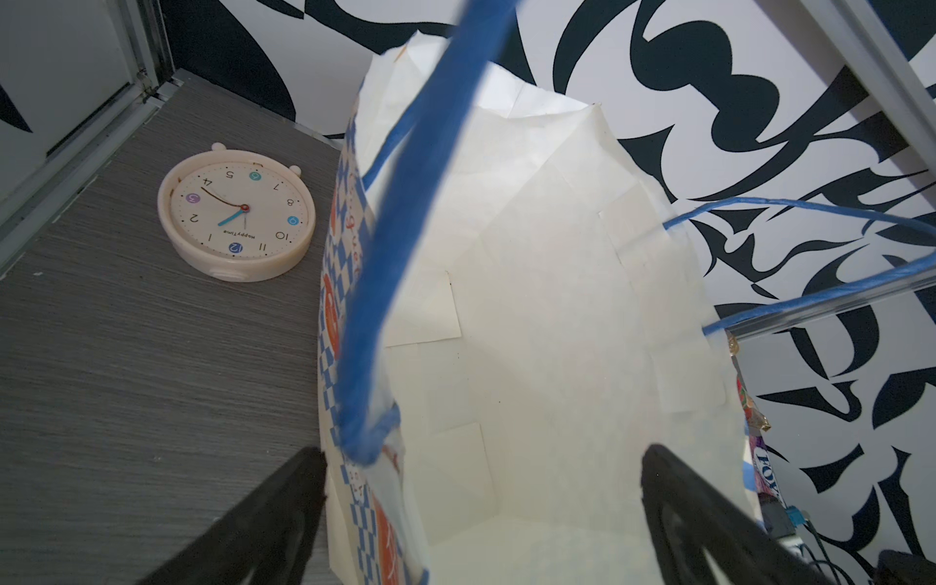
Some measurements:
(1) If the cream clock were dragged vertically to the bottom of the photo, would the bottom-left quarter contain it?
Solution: Yes
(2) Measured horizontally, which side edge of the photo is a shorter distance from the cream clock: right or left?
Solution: Left
